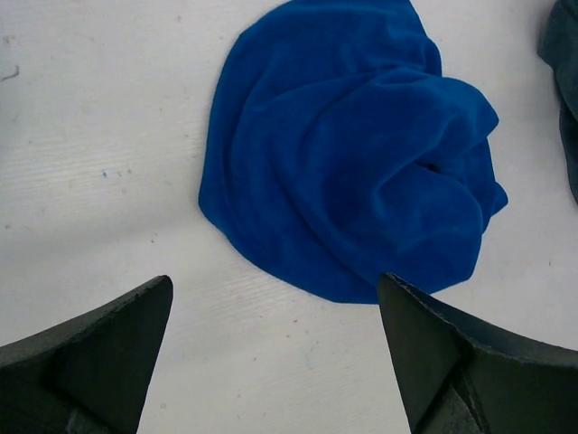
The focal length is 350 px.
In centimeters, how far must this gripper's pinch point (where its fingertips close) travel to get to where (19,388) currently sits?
9.5

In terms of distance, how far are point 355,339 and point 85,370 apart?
294 mm

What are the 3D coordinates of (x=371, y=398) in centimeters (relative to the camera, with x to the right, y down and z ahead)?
(7.8, 18.2, 35.7)

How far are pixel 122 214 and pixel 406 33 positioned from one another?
0.289 meters

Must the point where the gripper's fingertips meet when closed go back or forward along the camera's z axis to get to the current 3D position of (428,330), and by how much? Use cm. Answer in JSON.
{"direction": "back", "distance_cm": 5.3}

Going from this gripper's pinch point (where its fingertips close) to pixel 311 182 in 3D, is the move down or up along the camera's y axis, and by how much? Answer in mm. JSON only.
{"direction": "up", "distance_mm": 57}

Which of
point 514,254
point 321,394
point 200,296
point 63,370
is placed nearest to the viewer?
point 63,370

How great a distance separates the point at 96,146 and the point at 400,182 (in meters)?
0.237

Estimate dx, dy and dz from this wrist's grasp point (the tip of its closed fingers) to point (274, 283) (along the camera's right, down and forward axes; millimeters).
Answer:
(-11, 33, 169)

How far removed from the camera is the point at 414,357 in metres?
0.106

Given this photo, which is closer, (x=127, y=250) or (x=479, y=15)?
(x=127, y=250)

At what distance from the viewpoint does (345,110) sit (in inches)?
11.24

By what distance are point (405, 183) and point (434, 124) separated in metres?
0.049

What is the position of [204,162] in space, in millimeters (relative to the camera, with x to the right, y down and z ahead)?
(-72, -46, 282)

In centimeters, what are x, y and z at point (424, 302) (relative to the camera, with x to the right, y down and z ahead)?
(3.9, 2.5, 10.7)

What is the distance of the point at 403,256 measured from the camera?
0.986 ft

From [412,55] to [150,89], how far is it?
0.228 metres

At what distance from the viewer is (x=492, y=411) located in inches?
2.61

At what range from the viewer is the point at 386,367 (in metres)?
0.358

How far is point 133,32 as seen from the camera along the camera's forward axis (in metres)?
0.266

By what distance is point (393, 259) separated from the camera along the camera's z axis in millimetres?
301

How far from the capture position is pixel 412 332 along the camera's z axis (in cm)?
10.8

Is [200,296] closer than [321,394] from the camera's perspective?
Yes

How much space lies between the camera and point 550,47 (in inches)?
14.25

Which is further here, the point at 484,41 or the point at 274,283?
the point at 484,41

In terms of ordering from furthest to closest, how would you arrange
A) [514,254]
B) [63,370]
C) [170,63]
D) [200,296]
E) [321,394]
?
[514,254] > [321,394] > [200,296] > [170,63] > [63,370]

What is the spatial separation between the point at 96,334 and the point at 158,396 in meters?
0.254
